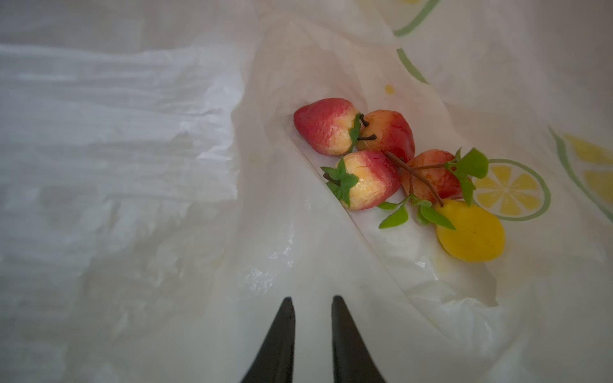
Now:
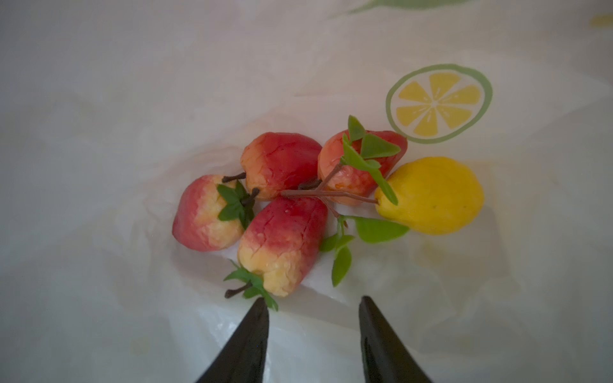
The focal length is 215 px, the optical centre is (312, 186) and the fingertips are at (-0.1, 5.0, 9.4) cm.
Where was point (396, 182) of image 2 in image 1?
[460, 204]
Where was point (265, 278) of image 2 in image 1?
[358, 184]
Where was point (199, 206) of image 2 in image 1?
[343, 113]
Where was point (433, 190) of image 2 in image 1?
[479, 224]
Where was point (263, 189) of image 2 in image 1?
[377, 141]
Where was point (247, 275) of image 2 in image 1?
[339, 176]
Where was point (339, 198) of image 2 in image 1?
[421, 183]
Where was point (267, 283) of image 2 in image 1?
[356, 188]
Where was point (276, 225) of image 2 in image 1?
[379, 164]
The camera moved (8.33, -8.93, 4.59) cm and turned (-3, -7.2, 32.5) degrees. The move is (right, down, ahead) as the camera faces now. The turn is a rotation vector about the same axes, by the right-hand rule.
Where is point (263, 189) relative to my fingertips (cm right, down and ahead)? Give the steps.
Same point in image 1: (377, 141)
Lens distortion: small
Corrected for the turn = (377, 141) rotated by (3, 7.2, -32.5) degrees = (367, 90)
Disparity in x = 367 - 263 = 104 px
Pixels from centre = 367 - 312 = 55 px
Depth = (focal length * move right - pixels from centre * move ahead) / disparity = (215 * 8.33 - 55 * 4.59) / 104 = (1790.95 - 252.45) / 104 = 1538.5 / 104 = 14.8 cm
Right of the camera = (x - centre x) * depth / focal length = (263 - 312) * 14.8 / 215 = -3.4 cm
Down from the camera = (y - centre y) * depth / focal length = (189 - 186) * 14.8 / 215 = 0.2 cm
Offset = (right, down, depth) - fingertips = (-3.4, 0.2, 14.8) - (-0.1, 5.0, 9.4) = (-3.3, -4.8, 5.4) cm
Would closing now pinch that exact spot? no
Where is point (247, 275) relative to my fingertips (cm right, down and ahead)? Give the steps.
Same point in image 1: (339, 176)
Lens distortion: small
Corrected for the turn = (339, 176) rotated by (3, 7.2, -32.5) degrees = (353, 144)
Disparity in y = 144 - 275 = -131 px
Pixels from centre = 144 - 186 = -42 px
Depth = (focal length * move down - pixels from centre * move ahead) / disparity = (215 * (-8.93) - (-42) * 4.59) / (-131) = (-1919.95 - (-192.78)) / (-131) = -1727.17 / (-131) = 13.2 cm
Right of the camera ≈ -4.0 cm
Down from the camera ≈ 5.2 cm
Offset = (right, down, depth) - fingertips = (-4.0, 5.2, 13.2) - (-0.1, 5.0, 9.4) = (-3.9, 0.2, 3.8) cm
Would closing now pinch that exact spot? no
